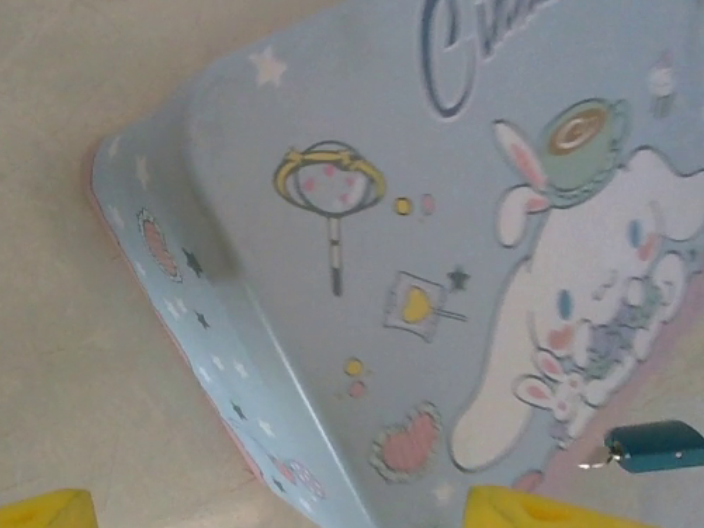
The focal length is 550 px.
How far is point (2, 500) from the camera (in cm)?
14.1
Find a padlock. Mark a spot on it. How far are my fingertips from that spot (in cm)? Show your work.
Where the fingertips would meet: at (279, 516), depth ≈ 9.3 cm
Padlock: at (659, 447), depth ≈ 18.2 cm
Ahead = object depth - fingertip depth = 18.2 - 9.3 = 8.9 cm
Right of the fingertips ≈ 12.7 cm
Down from the fingertips ≈ 1.1 cm
Distance = sqrt(ahead^2 + right^2 + down^2) = sqrt(8.9^2 + 12.7^2 + 1.1^2) = 15.5 cm
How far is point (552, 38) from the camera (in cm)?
11.8
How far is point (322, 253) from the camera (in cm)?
9.4
